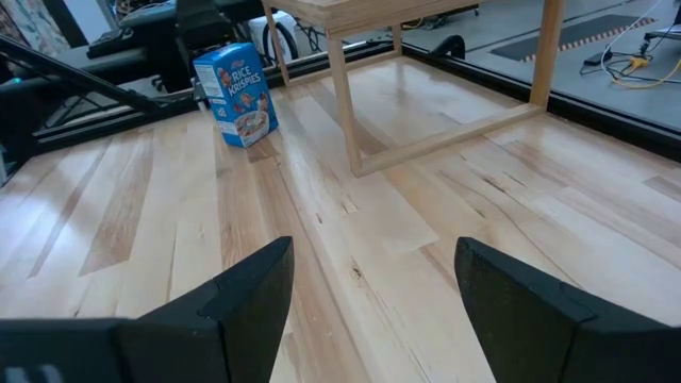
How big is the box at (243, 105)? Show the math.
Physical size ≈ 12.8 cm
Endpoints: (221, 49), (258, 140)
Size in pixels = √((258 − 221)² + (140 − 49)²) = 98 px
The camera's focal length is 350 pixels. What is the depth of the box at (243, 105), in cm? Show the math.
Depth = focal length × physical size / size in pixels = 350 × 12.8 / 98 = 45.7 cm
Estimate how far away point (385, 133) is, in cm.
45.6
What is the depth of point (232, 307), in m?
0.063
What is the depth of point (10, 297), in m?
0.317
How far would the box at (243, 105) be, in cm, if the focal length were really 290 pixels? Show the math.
Depth = focal length × physical size / size in pixels = 290 × 12.8 / 98 = 37.9 cm
